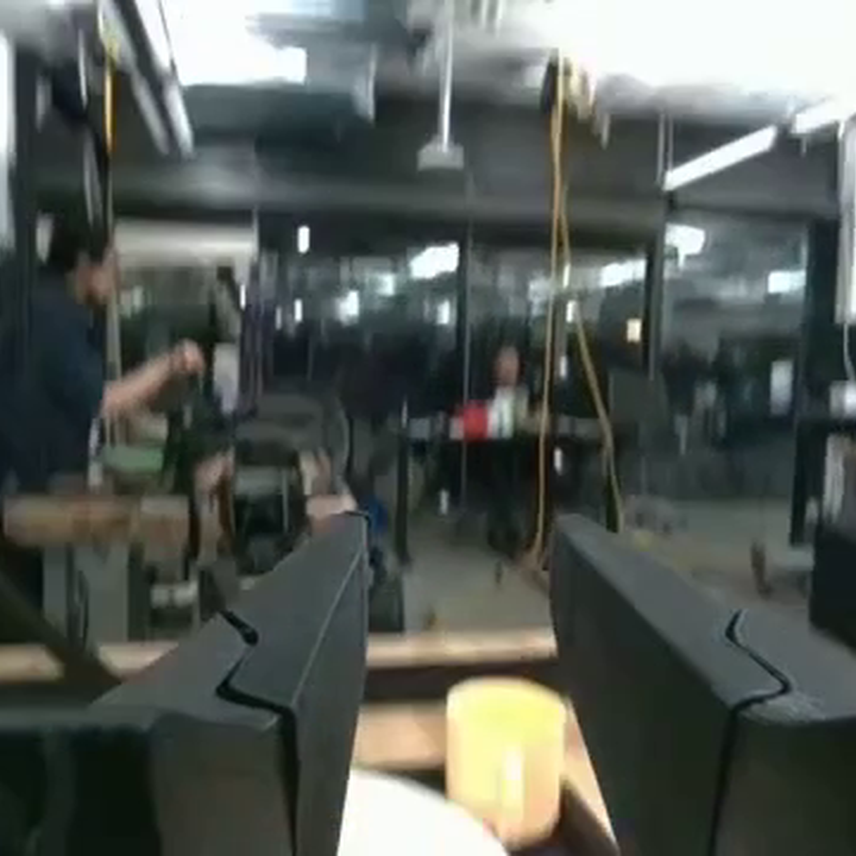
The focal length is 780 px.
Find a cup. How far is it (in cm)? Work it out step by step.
Location: (505, 714)
Endpoints: (448, 763), (562, 763)
Size in pixels = 562 − 448 = 114 px
Physical size ≈ 8.3 cm
Distance from the camera = focal length × physical size ÷ size in pixels = 780 × 8.3 ÷ 114 = 56.8 cm
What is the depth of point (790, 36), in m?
3.640
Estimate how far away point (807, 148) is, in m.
4.336
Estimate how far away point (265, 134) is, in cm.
410.9
